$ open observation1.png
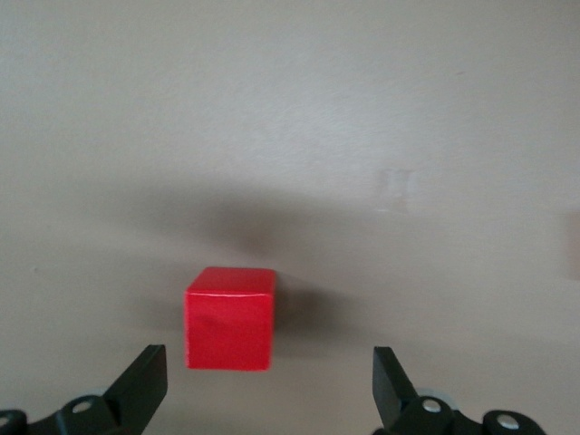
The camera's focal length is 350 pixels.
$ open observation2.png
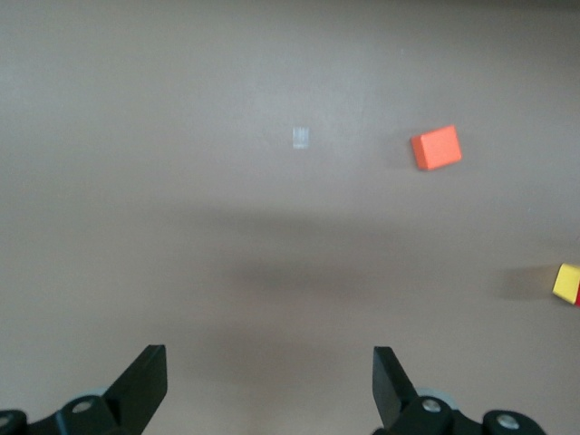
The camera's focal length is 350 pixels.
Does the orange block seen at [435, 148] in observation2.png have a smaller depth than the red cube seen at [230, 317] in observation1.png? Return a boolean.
False

